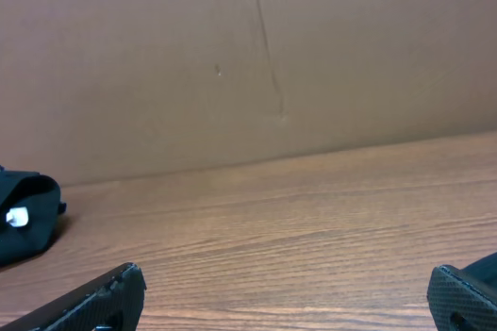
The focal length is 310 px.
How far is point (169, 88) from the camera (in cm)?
60.6
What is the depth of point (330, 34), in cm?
52.8
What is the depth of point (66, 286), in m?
0.42
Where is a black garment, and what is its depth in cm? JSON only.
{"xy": [27, 190], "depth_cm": 53.1}
